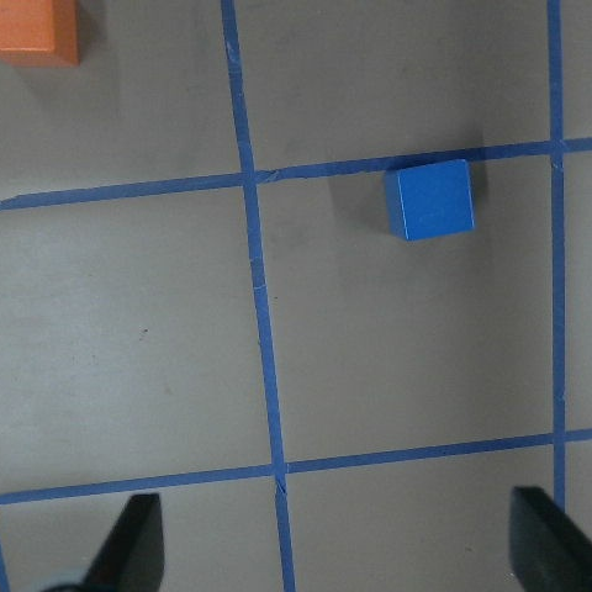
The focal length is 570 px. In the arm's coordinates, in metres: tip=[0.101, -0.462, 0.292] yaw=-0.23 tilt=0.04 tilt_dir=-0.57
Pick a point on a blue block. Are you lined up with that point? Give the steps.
Blue block: pixel (428, 197)
Where the gripper would land: (292, 326)
Offset right in the image ≈ 0.094 m
Offset up in the image ≈ 0.096 m
Image right, in the arm's axes = (cos(yaw), sin(yaw)) = (cos(-0.23), sin(-0.23)) = (0.974, -0.228)
Image up, in the arm's axes = (-sin(yaw), cos(yaw)) = (0.228, 0.974)
Move = offset right · image right + offset up · image up = 0.094 · (0.974, -0.228) + 0.096 · (0.228, 0.974) = (0.113, 0.072) m
Target = tip + move = (0.101, -0.462) + (0.113, 0.072) = (0.214, -0.390) m
Distance to move = √(0.113² + 0.072²) = 0.134 m
Lined up (within 0.02 m)? 0.134 ≥ 0.02, so no
